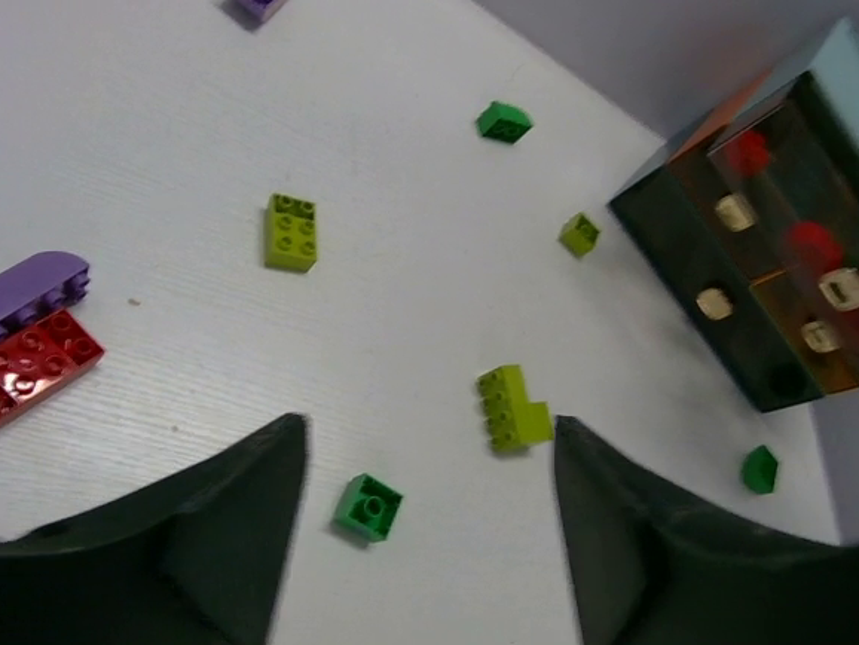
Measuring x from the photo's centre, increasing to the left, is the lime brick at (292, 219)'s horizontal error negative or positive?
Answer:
positive
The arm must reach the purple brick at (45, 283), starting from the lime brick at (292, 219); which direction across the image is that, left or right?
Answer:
left
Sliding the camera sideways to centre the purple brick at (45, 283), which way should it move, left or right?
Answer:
left
